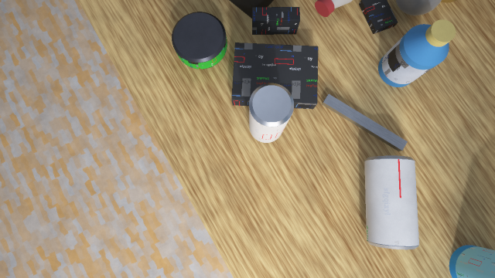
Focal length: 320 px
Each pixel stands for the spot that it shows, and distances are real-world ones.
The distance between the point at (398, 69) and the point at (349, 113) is 0.092 m.
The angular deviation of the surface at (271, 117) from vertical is 90 degrees.
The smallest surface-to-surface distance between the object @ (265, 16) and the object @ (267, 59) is 0.030 m.
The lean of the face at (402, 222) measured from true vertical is 89 degrees.
